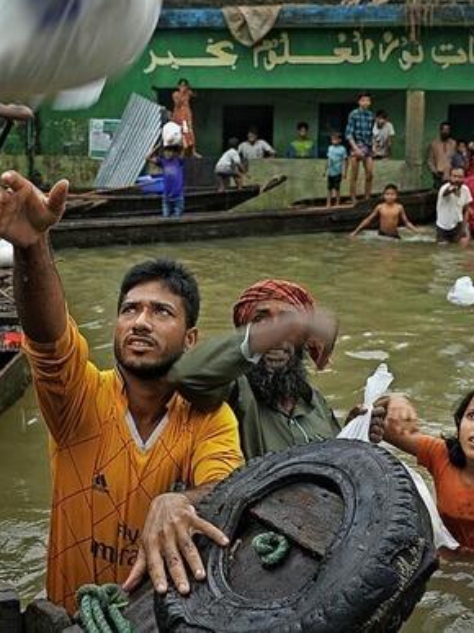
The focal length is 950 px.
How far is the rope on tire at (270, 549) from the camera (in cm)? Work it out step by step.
Opposite edges: (260, 533), (277, 565)
True span ≈ 8.4 cm
Apparent span = √((277 - 260)² + (565 - 533)²) = 36 px
Distance from the camera = focal length × true span / apparent span = 950 × 8.4 / 36 = 221.7 cm
